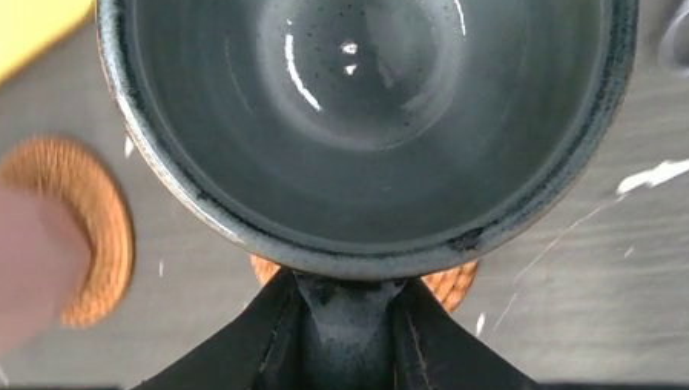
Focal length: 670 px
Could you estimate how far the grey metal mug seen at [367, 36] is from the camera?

4.9 inches

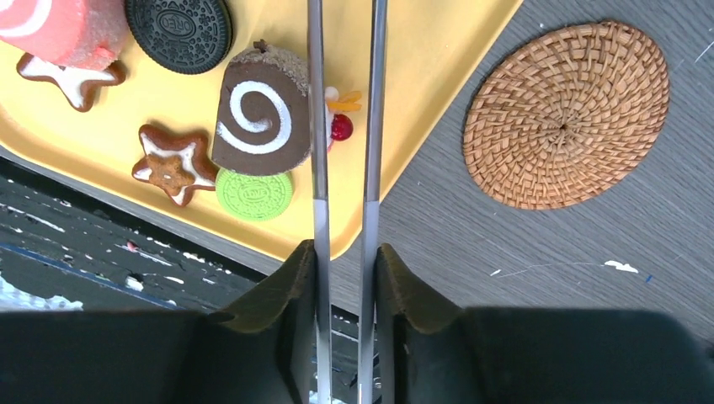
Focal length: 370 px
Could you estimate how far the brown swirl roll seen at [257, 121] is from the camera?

6.5 inches

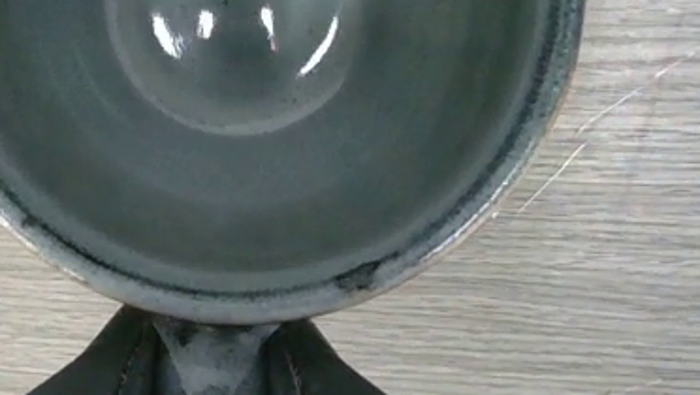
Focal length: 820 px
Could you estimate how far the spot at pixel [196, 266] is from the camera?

4.0 inches

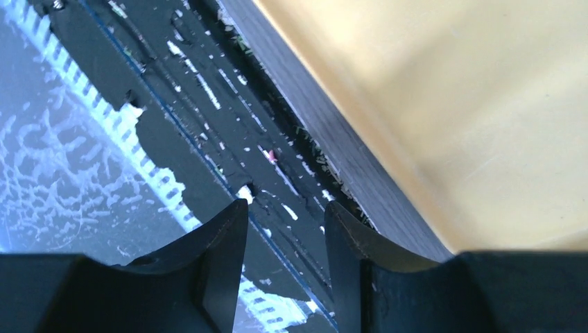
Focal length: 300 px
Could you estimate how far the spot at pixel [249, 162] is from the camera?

7.6 inches

